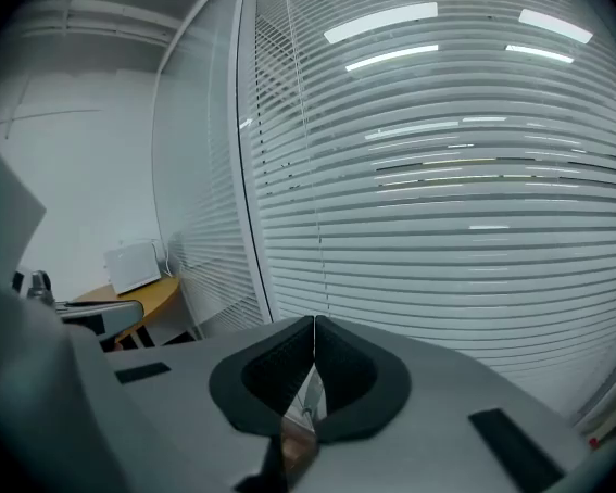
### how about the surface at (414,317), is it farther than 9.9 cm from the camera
Yes

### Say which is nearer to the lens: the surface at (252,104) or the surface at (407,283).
The surface at (407,283)

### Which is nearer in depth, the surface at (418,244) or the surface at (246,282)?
The surface at (418,244)

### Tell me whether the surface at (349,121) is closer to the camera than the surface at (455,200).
No

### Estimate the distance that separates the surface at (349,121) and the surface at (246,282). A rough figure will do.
Roughly 44 cm

